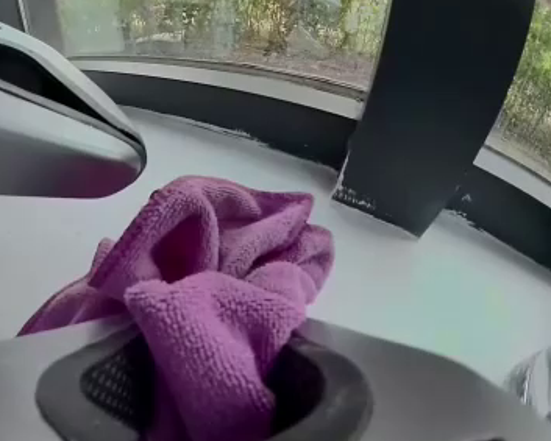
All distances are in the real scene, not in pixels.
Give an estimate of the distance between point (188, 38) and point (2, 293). Approximately 36.3 cm.
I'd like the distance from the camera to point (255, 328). 6.6 cm.
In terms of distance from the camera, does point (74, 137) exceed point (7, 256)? no
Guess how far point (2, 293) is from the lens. Point (2, 293) sits about 8.7 cm away.
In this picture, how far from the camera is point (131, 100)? The depth is 25.0 cm.
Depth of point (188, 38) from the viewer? Around 25.6 cm.
